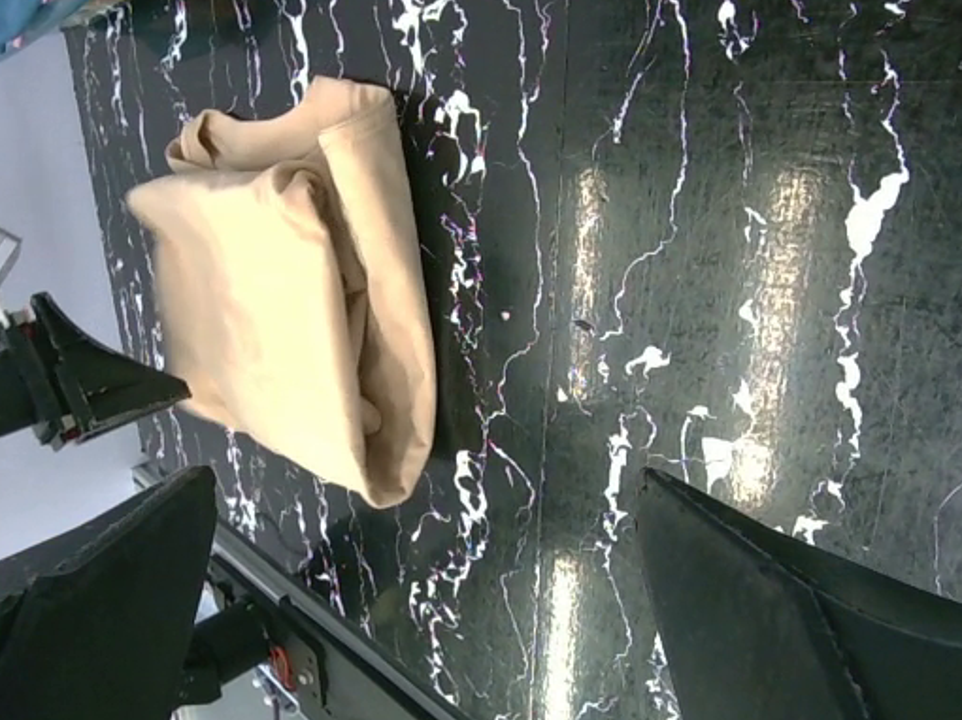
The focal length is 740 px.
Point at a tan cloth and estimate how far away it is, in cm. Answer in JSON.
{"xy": [283, 227], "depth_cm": 39.5}
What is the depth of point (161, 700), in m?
0.119
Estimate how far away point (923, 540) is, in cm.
25.1
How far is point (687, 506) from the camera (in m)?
0.118
